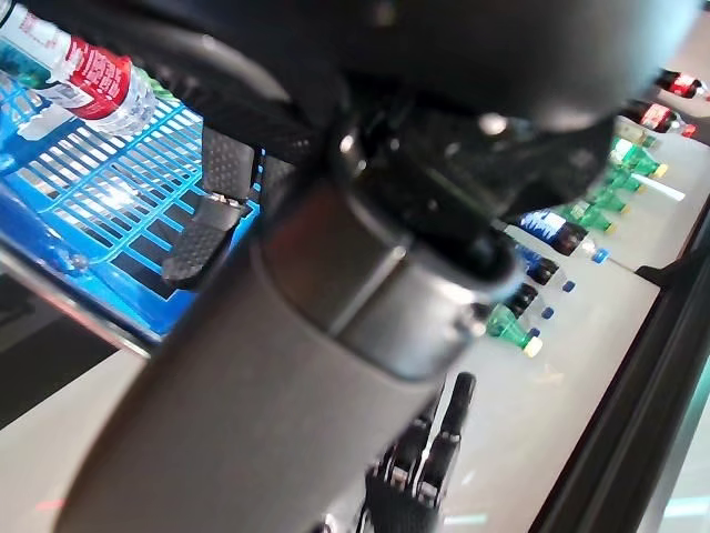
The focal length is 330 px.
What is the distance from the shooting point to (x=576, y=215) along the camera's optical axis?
840mm

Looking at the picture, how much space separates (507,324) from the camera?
48.8 cm

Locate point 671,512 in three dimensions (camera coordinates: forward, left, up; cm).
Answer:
(52.3, -51.2, -37.0)

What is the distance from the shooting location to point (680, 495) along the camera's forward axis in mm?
538

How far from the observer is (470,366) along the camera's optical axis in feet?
2.172

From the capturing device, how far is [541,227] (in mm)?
583

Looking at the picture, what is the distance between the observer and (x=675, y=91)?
86.9 cm

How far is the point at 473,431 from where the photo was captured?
0.596 m

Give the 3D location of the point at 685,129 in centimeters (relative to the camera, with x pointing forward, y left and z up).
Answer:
(75.1, -76.0, 35.9)

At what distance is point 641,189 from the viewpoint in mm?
912

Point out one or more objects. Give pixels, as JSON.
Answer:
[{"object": "red label", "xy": [83, 69]}, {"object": "basket", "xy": [101, 200]}]
